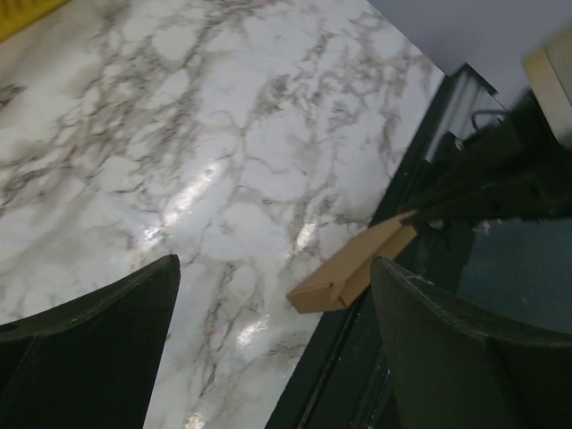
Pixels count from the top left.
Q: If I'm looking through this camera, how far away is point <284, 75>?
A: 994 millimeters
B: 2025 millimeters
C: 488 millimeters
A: C
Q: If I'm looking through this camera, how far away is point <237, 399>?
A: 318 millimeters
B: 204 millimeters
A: A
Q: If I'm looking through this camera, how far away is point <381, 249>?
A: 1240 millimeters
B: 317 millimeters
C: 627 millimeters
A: B
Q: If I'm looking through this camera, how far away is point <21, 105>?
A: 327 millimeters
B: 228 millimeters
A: A
